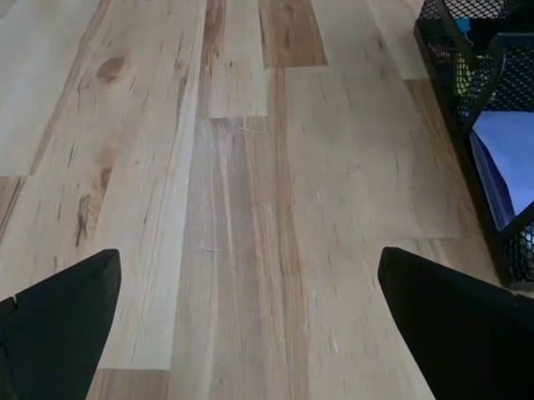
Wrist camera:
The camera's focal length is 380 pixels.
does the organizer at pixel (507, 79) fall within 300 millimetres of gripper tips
yes
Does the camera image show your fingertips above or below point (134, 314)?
above
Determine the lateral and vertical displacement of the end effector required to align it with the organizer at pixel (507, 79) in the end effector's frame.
right: 130 millimetres and up: 48 millimetres
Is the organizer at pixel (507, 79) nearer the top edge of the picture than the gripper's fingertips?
yes
